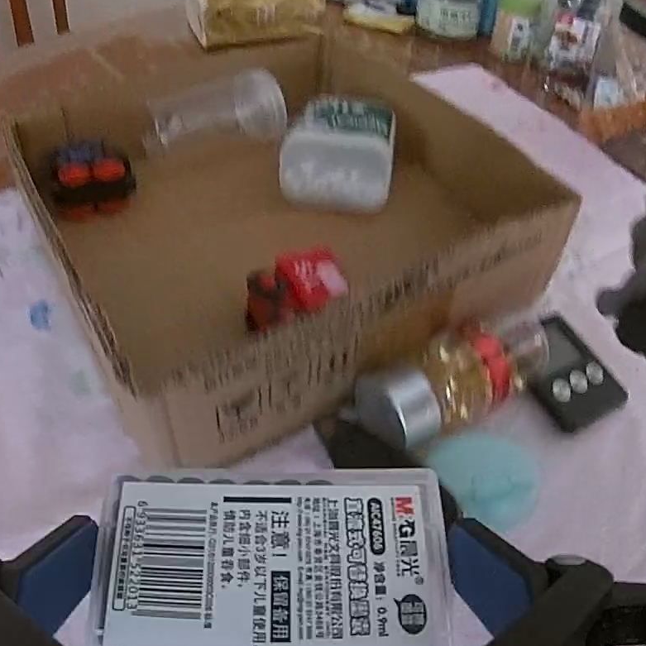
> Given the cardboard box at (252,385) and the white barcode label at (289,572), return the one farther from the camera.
cardboard box
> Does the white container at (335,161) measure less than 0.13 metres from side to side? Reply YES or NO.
YES
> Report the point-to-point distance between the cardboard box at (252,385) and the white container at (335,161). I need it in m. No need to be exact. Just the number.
0.17
